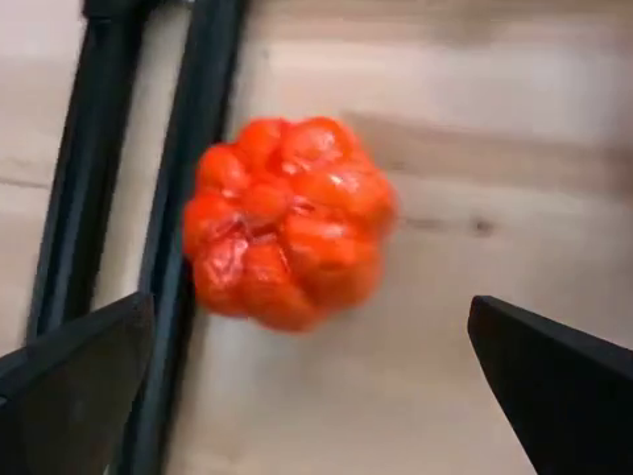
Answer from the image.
<question>From where this photo was taken, how far away is the black frame rail located at (176, 224)?
Options: 28.9 cm | 19.1 cm</question>
<answer>19.1 cm</answer>
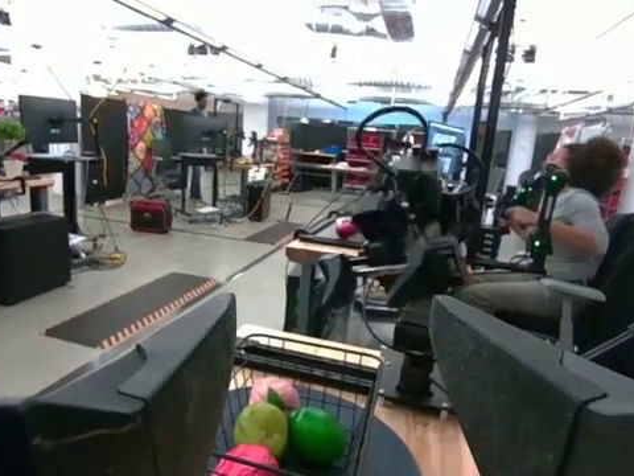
<question>From where this photo was taken, how far away is pixel (567, 25)?
Options: 250.6 cm | 486.7 cm | 66.4 cm | 129.0 cm</question>
<answer>486.7 cm</answer>
